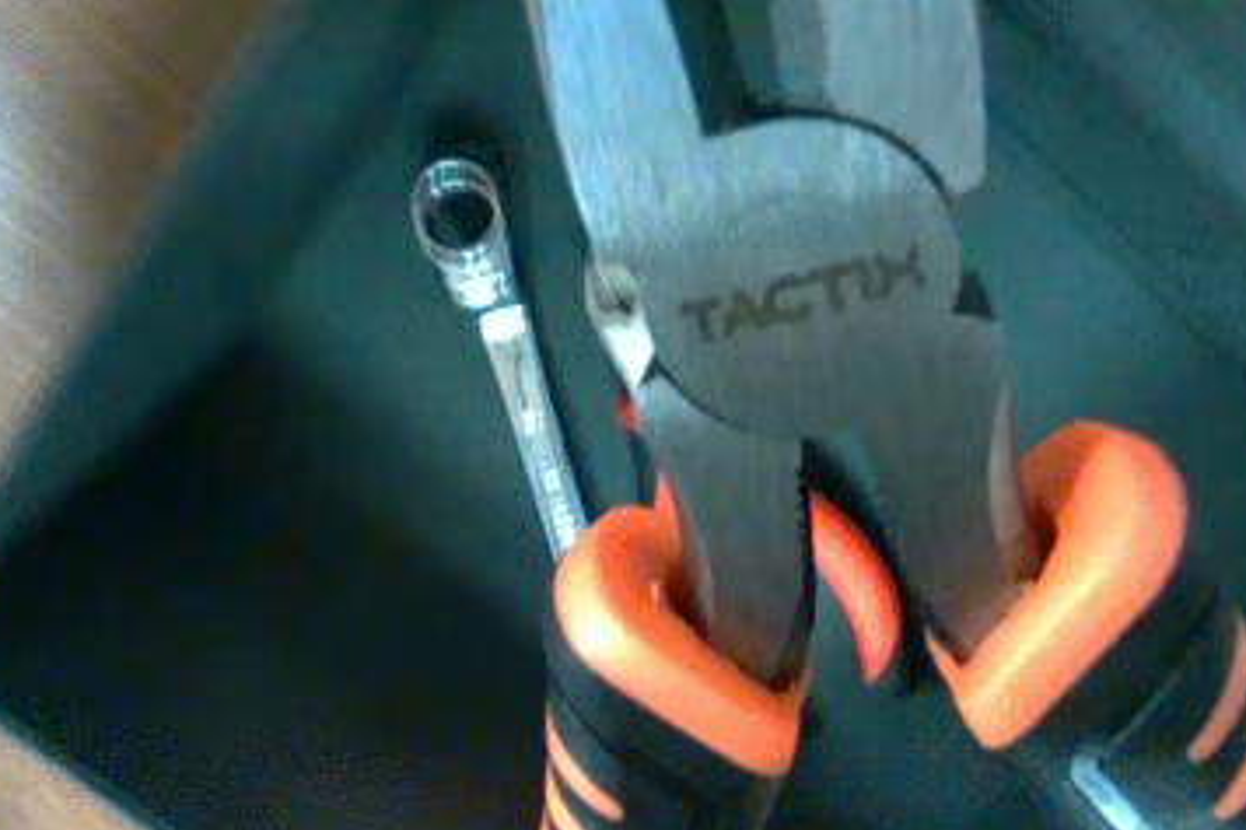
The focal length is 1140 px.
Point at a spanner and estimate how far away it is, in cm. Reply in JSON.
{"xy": [505, 372], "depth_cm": 23.5}
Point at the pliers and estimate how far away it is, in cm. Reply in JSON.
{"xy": [803, 302], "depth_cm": 7.8}
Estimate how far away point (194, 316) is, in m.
0.199
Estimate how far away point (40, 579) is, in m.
0.209
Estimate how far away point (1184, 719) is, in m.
0.078
